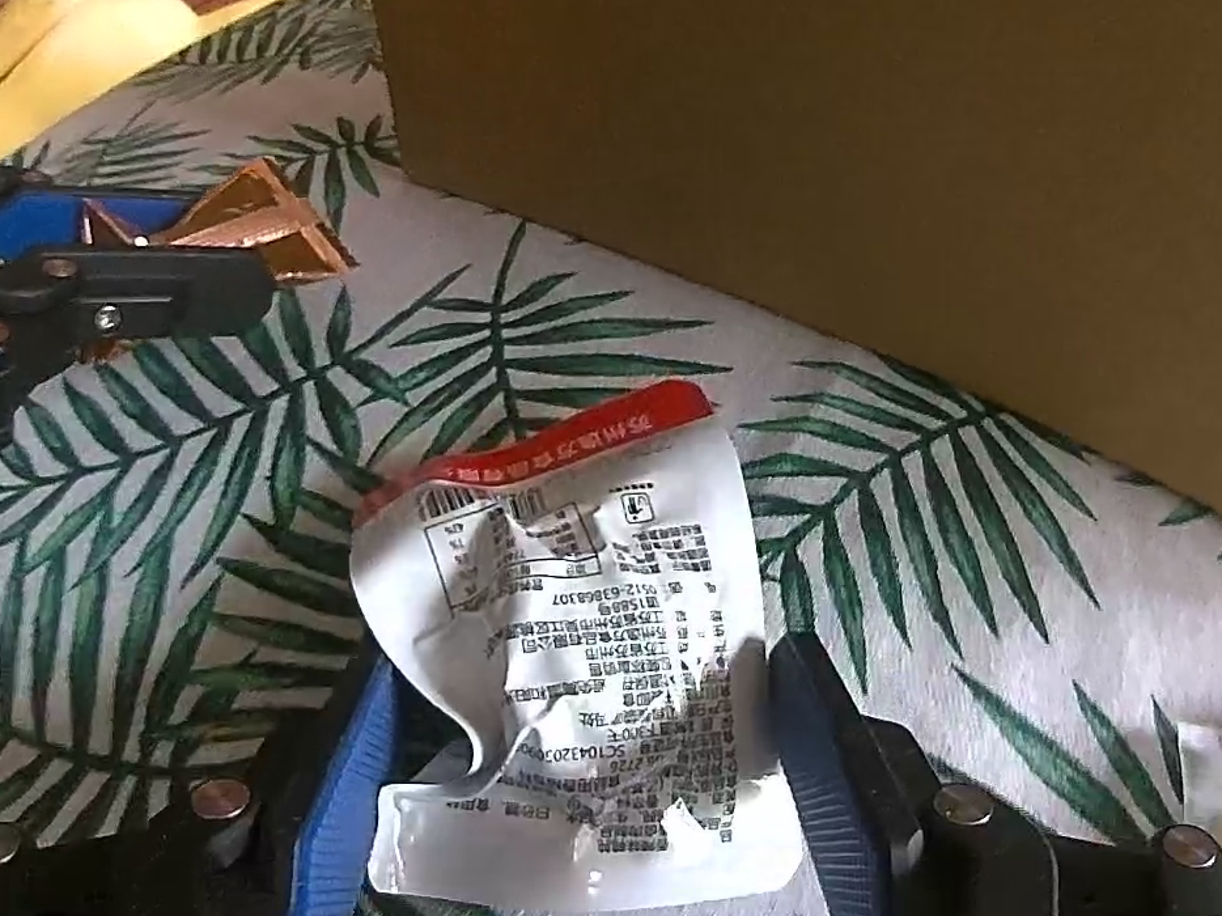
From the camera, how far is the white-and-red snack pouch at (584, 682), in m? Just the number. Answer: 0.107
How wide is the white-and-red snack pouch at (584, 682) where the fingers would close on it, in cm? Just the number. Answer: 5.2
